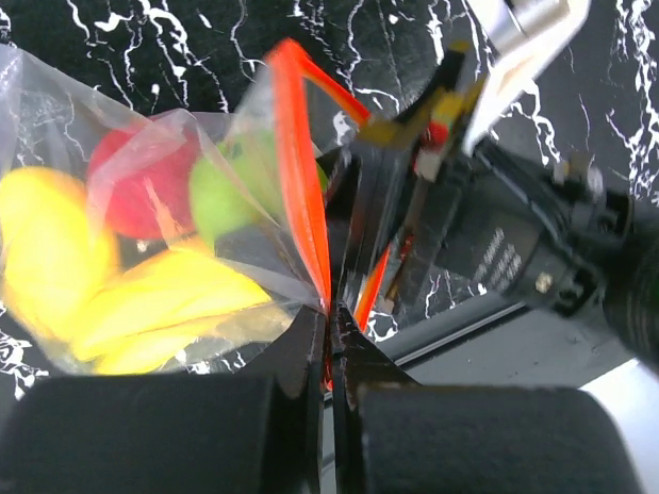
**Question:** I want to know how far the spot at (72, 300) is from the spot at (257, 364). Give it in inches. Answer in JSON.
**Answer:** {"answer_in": 8.6}

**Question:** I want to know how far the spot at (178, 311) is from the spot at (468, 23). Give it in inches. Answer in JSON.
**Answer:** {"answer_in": 12.6}

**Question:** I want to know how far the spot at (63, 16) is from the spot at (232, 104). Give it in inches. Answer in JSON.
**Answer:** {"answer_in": 4.6}

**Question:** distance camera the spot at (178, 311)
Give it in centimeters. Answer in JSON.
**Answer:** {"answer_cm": 25.6}

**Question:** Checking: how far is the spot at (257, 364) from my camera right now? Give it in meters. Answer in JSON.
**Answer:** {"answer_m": 0.084}

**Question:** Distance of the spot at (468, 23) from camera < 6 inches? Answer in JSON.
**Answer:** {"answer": false}

